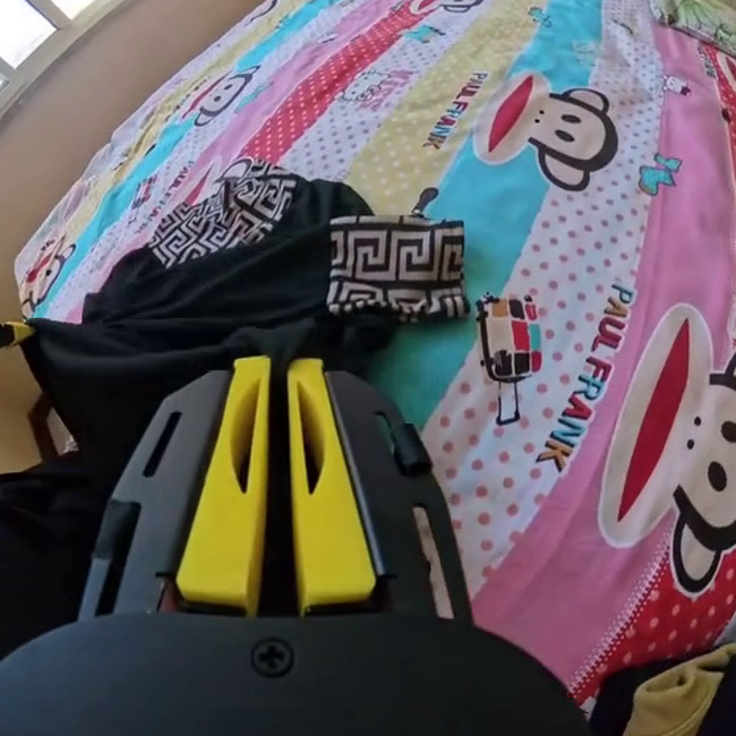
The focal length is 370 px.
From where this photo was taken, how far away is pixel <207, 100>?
~610 millimeters.

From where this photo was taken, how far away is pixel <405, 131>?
~406 millimeters.

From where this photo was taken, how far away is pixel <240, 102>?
~559 millimeters.

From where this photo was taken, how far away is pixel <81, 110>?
~812 millimeters.

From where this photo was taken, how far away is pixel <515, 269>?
~319 millimeters.

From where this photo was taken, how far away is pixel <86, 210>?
~590 millimeters.

